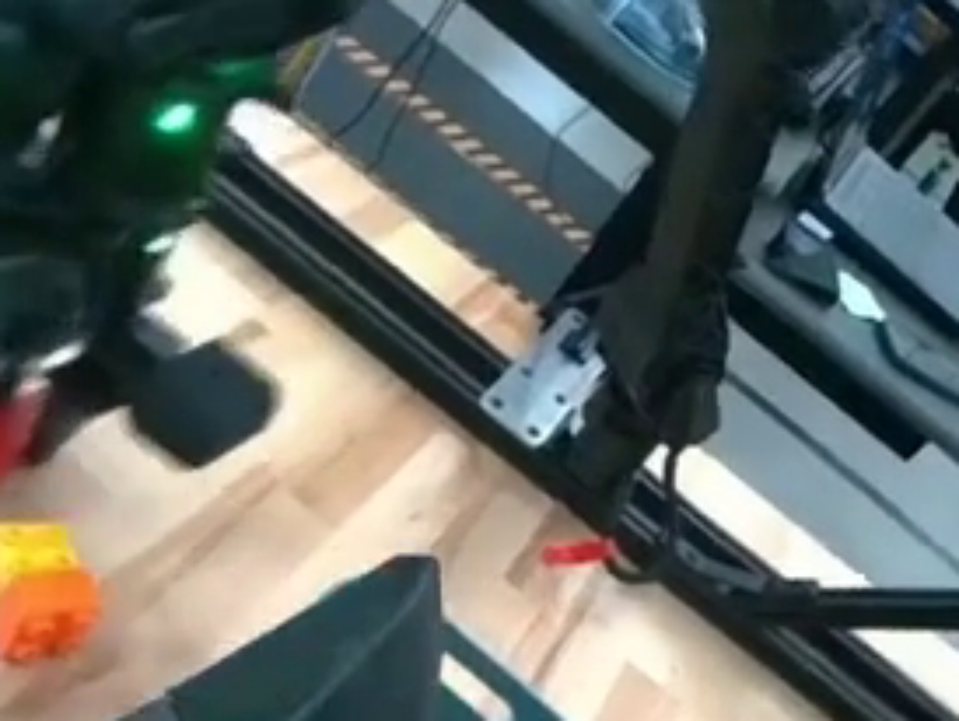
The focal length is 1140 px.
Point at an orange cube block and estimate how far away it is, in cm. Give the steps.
Position in the image: (33, 582)
Endpoints: (36, 526), (36, 659)
Size in pixels = 659 - 526 = 133 px
Physical size ~ 5.5 cm
Depth = focal length * physical size / size in pixels = 1140 * 5.5 / 133 = 47.1 cm
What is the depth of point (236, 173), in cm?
77.7
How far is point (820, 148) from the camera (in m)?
1.29
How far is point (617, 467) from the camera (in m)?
0.75
